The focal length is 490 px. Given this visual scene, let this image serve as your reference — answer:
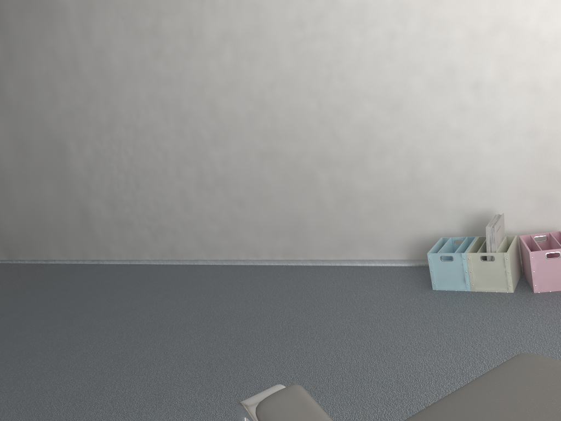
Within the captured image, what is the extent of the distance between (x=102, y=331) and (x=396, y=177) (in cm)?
192

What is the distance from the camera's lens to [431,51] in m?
2.44

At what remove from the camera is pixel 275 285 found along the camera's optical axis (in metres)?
2.97

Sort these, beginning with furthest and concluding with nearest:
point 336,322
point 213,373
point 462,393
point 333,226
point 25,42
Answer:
point 25,42
point 333,226
point 336,322
point 213,373
point 462,393

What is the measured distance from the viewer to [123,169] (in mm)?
4047

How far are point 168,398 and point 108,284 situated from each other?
208 centimetres

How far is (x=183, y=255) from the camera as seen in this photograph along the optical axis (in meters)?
3.93

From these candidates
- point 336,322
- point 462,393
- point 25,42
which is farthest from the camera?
point 25,42

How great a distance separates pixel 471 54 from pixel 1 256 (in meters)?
5.58

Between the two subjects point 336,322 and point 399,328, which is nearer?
point 399,328

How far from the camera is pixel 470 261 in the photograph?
2.28 m

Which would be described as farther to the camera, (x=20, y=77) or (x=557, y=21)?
(x=20, y=77)

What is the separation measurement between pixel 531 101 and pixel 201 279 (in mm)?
2292

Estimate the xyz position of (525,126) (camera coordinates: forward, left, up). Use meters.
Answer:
(2.30, -1.16, 0.40)

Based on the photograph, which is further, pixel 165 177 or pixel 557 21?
pixel 165 177

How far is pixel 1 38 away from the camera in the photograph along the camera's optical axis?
4495 millimetres

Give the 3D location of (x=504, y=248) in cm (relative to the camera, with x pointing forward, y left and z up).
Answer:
(234, -108, -18)

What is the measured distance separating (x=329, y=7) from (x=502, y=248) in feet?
5.11

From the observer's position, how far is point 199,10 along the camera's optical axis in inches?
124

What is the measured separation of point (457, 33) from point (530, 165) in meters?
0.73

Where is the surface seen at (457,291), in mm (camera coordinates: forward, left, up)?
(2342, -852, -392)

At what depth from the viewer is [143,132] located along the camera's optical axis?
3784 mm

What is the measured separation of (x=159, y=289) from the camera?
3.39 metres
